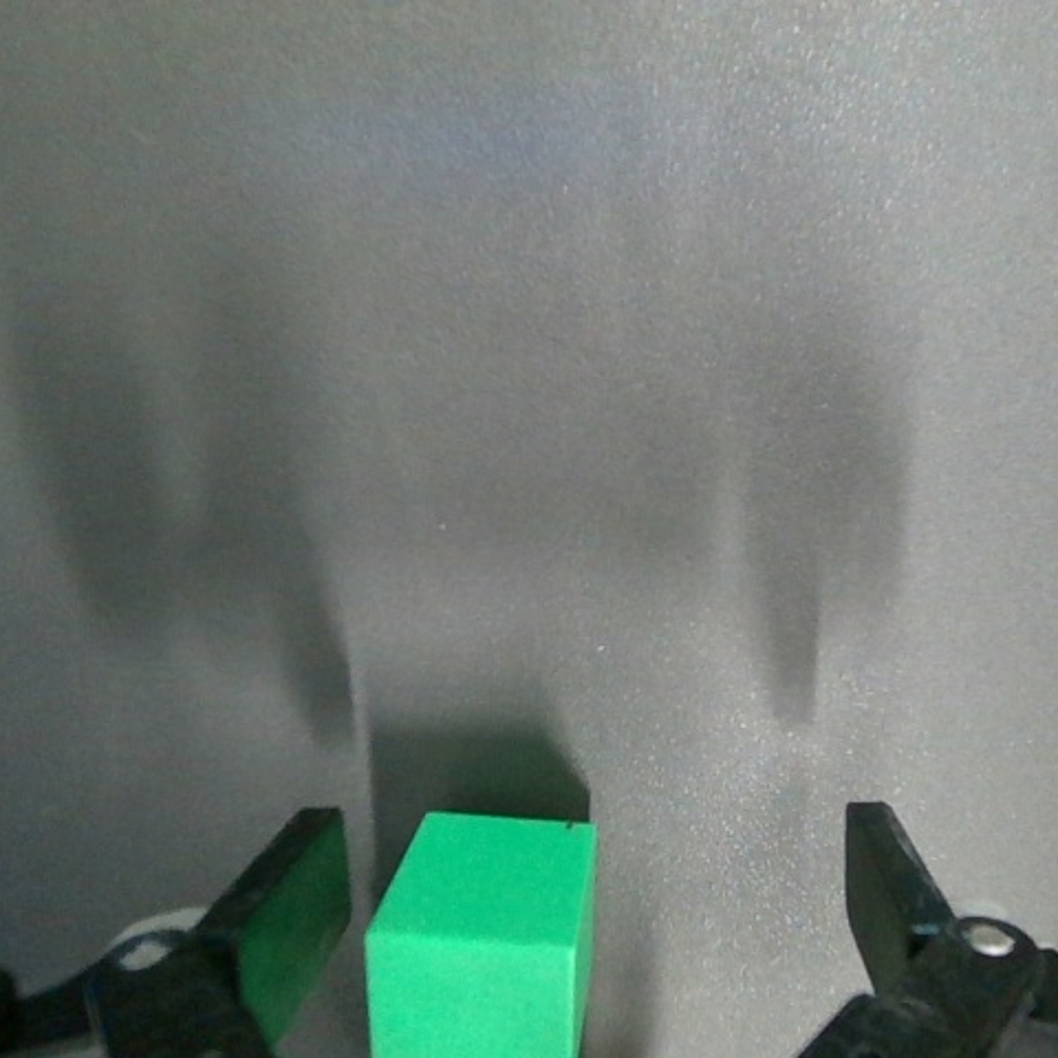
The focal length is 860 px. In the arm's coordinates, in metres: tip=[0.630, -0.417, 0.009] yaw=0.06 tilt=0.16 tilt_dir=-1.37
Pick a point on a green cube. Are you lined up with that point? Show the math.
Green cube: at (481, 942)
Where the gripper would land: (599, 861)
Gap right in the picture ≈ -0.018 m
Gap up in the picture ≈ 0.002 m
Picture right, in the arm's axes = (cos(yaw), sin(yaw)) = (cos(0.06), sin(0.06)) = (0.998, 0.060)
Picture up, in the arm's axes = (-sin(yaw), cos(yaw)) = (-0.060, 0.998)
Move = gap right × picture right + gap up × picture up = -0.018 × (0.998, 0.060) + 0.002 × (-0.060, 0.998) = (-0.018, 0.001) m
Target = tip + move = (0.630, -0.417) + (-0.018, 0.001) = (0.612, -0.416) m
Distance to move = √((-0.018)² + 0.001²) = 0.018 m
Lined up (within 0.02 m)? 0.018 < 0.02, so yes
